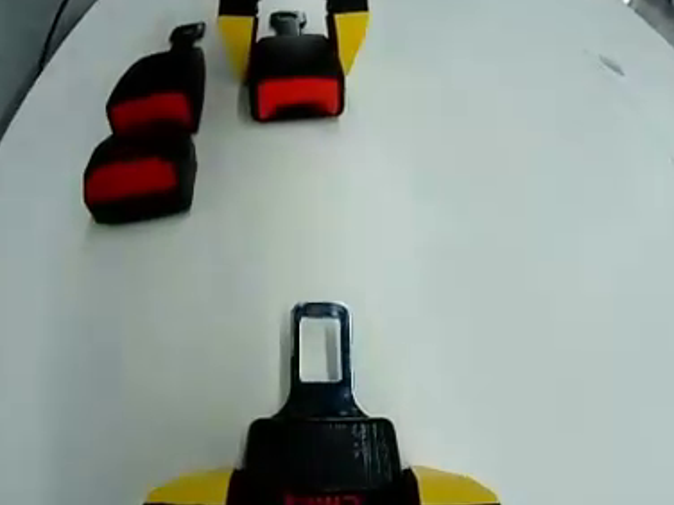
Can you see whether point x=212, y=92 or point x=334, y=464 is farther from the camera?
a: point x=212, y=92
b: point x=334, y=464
a
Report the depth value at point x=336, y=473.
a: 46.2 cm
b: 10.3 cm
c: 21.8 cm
b
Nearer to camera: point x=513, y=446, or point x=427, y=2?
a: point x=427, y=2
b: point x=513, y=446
b
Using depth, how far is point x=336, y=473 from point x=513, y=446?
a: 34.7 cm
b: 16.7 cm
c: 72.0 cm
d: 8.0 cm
d
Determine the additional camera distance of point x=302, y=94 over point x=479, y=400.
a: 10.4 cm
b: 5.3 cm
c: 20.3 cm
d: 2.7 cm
b
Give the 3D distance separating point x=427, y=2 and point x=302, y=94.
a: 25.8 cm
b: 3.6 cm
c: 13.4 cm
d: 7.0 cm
a
